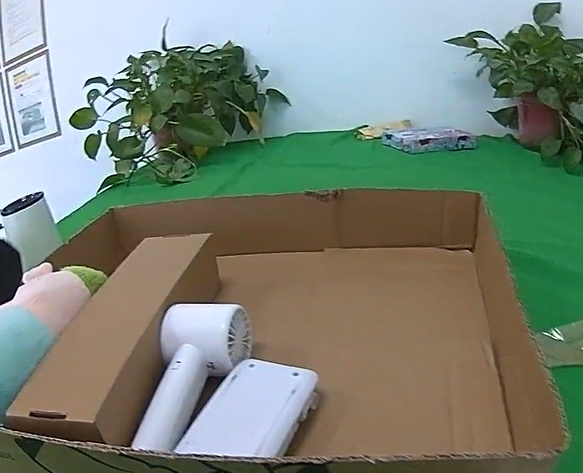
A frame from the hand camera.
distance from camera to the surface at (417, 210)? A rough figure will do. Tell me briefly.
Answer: Close to 480 millimetres.
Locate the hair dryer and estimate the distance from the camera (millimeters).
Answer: (201, 350), 325 millimetres
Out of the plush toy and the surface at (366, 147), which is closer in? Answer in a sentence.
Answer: The plush toy is closest.
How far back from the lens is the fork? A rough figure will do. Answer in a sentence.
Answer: I can't spot any fork.
